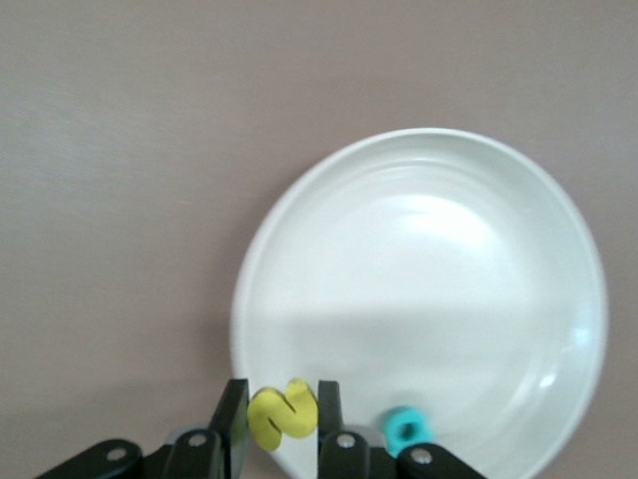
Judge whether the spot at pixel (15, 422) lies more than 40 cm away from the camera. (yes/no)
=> No
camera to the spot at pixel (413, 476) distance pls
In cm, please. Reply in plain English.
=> I'd estimate 10.3 cm.
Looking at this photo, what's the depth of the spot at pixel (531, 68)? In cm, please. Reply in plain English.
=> I'd estimate 26.1 cm.
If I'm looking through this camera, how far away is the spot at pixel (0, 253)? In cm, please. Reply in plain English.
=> I'd say 20.8 cm.
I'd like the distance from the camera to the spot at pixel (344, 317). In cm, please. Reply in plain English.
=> 23.5 cm.
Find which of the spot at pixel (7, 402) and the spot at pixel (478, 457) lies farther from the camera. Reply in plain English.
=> The spot at pixel (478, 457).
